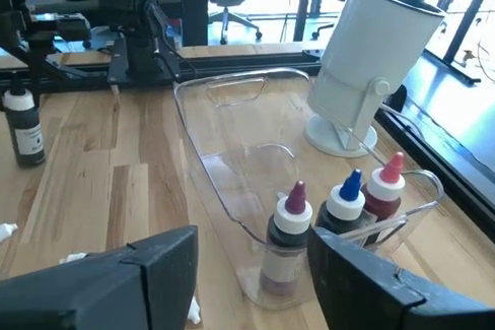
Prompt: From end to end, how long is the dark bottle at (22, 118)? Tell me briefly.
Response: Looks like 11.5cm.

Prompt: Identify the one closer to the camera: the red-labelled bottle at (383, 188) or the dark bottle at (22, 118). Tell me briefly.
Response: Should be the red-labelled bottle.

